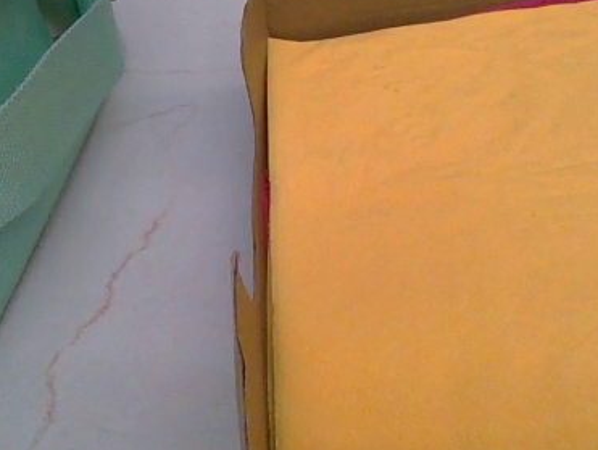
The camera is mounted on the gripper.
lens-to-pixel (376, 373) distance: 157mm
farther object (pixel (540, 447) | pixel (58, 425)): pixel (58, 425)
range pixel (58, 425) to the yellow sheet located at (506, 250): 137mm
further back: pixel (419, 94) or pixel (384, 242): pixel (419, 94)
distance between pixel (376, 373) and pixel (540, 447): 40mm
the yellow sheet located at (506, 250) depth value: 179mm
